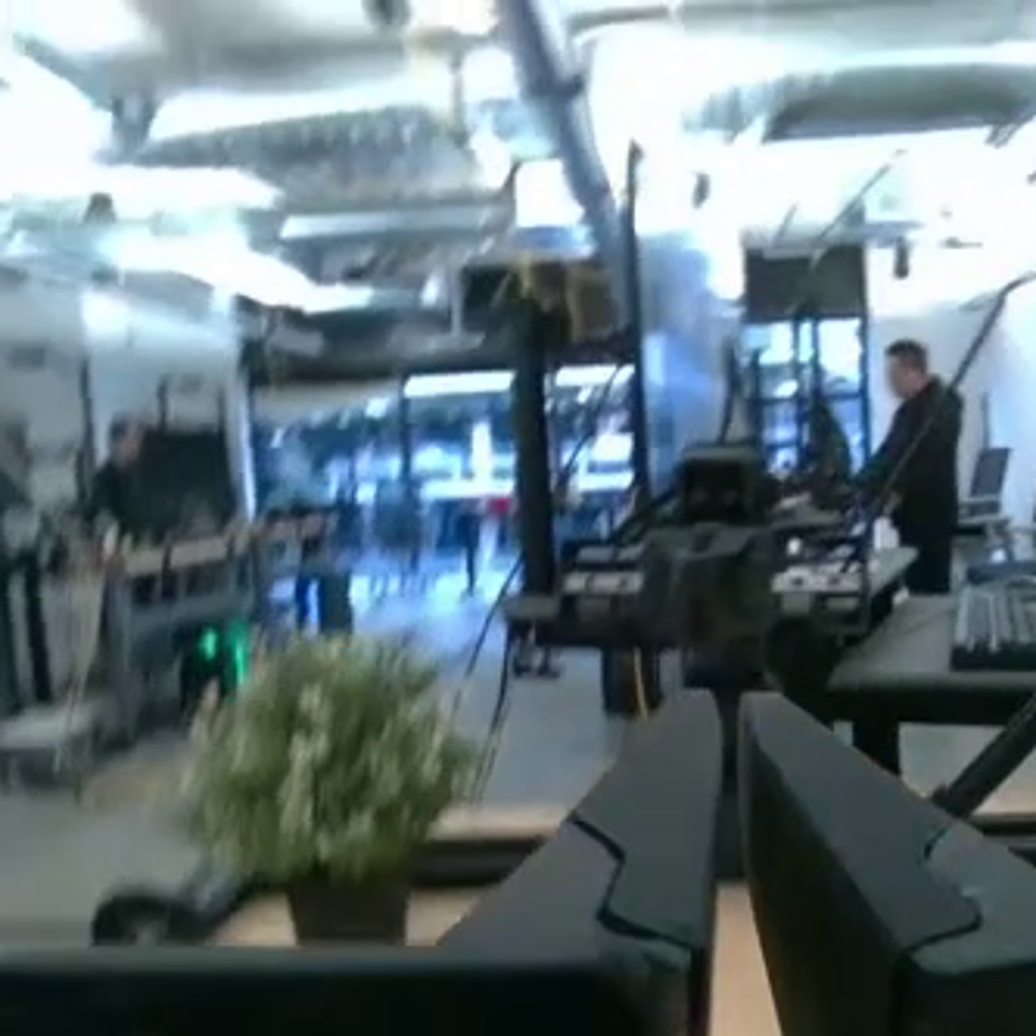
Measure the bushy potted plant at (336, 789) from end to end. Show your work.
Actual size ≈ 15.3 cm
Opposite edges: (254, 878), (438, 680)
Size in the image = √((438 - 254)² + (878 - 680)²) = 270 px
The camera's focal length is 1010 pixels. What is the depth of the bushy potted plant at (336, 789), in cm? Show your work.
Distance from the camera = focal length × actual size / size in the image = 1010 × 15.3 / 270 = 57.2 cm
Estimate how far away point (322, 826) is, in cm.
54.8
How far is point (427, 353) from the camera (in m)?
4.691
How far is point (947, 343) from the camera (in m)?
4.397
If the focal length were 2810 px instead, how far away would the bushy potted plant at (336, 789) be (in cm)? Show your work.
Distance from the camera = focal length × actual size / size in the image = 2810 × 15.3 / 270 = 159.2 cm
